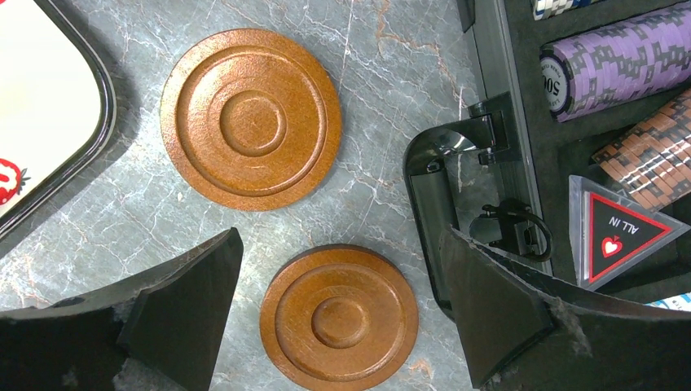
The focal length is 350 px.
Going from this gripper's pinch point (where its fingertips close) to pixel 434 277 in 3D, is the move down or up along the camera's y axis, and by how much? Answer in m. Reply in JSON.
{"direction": "down", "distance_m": 0.036}

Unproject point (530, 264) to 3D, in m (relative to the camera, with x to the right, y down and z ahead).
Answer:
(0.107, 0.039, 0.200)

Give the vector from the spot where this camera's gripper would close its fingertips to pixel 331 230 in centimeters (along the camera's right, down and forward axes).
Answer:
(-0.7, 0.6, 9.1)

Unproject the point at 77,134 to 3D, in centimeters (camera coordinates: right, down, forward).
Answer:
(-16.4, -3.8, 21.5)

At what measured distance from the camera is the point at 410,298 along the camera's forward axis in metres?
0.240

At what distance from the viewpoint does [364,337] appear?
246mm

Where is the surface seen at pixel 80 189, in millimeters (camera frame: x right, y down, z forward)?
(-173, -5, 229)

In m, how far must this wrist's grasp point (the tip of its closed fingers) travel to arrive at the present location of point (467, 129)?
0.097

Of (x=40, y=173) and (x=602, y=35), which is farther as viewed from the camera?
(x=40, y=173)

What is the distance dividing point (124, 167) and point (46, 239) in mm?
75

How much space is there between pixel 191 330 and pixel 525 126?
0.176 meters

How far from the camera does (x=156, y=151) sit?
0.226 m

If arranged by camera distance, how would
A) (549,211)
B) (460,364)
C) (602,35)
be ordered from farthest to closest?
1. (460,364)
2. (549,211)
3. (602,35)

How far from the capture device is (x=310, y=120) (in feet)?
0.712

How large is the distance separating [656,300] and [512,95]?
0.483 ft

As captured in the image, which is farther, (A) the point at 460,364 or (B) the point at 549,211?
(A) the point at 460,364

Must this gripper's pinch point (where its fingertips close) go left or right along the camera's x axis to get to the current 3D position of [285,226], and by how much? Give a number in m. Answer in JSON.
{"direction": "left", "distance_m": 0.038}

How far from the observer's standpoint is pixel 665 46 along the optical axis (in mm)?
160

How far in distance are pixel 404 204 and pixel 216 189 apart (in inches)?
4.83

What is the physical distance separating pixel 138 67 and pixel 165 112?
0.119ft

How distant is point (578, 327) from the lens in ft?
0.206

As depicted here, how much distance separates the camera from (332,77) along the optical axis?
222 millimetres

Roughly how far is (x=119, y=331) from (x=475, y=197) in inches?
8.59

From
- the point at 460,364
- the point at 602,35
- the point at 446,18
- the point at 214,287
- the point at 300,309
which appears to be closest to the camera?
the point at 214,287

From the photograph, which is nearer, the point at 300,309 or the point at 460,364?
the point at 300,309

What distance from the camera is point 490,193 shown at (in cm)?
23.9

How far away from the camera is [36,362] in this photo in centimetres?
5.3
